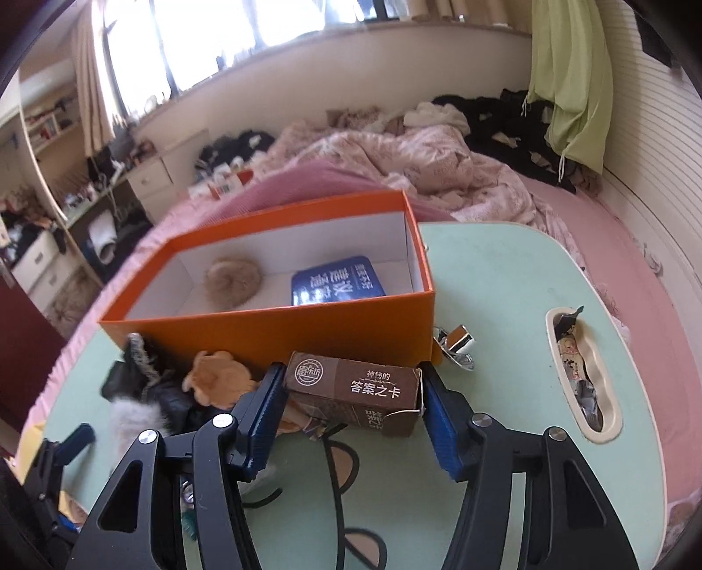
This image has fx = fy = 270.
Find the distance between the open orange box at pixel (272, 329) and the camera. Approximately 4.7 inches.
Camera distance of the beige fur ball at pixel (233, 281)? About 8.8 inches from the camera.
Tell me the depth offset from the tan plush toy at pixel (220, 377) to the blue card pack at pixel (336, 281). The blue card pack at pixel (336, 281) sits 2.4 inches further back.
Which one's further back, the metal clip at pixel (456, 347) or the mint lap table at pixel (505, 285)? the mint lap table
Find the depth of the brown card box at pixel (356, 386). Somewhere near 4.2 inches.
